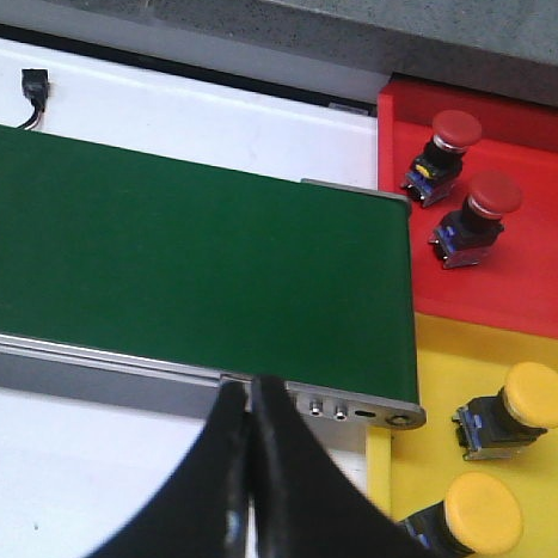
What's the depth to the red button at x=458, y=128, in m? approx. 0.445 metres
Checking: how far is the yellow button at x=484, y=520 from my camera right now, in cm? approx. 28.0 centimetres
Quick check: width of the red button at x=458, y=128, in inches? approx. 1.4 inches
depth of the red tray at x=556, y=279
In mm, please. approx. 469 millimetres
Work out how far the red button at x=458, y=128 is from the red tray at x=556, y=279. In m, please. approx. 0.144 metres
